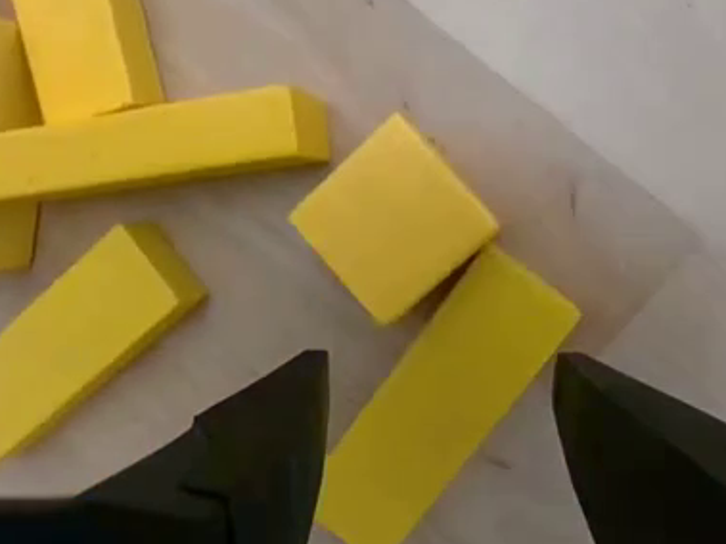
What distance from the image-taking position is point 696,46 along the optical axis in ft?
0.431

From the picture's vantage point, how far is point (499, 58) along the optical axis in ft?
0.461

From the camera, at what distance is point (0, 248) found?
0.517ft

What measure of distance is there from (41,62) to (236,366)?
8.7cm

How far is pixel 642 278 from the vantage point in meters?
0.140

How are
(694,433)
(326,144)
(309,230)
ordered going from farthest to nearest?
(326,144) → (309,230) → (694,433)

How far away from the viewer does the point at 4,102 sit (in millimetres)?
147

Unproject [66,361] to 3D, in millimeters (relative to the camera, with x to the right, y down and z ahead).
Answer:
(-73, 22, 157)

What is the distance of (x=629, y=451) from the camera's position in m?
0.080

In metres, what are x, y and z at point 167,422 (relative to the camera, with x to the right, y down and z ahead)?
(-0.053, 0.041, 0.171)

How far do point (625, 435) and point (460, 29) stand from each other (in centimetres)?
9.9

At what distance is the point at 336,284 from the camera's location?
0.156m

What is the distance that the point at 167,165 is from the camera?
13.4 cm

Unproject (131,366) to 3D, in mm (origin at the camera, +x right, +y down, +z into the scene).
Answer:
(-63, 26, 171)

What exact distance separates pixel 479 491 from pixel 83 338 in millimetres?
105

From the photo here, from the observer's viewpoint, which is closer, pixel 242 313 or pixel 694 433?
pixel 694 433

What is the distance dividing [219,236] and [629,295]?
10.1 centimetres

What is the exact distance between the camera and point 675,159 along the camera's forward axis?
5.33 inches

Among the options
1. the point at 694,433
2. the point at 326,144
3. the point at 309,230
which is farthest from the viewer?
the point at 326,144

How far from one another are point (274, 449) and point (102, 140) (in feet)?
0.311

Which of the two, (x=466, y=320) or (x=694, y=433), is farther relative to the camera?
(x=466, y=320)

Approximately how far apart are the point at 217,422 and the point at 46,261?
11.9 centimetres

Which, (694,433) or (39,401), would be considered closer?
(694,433)
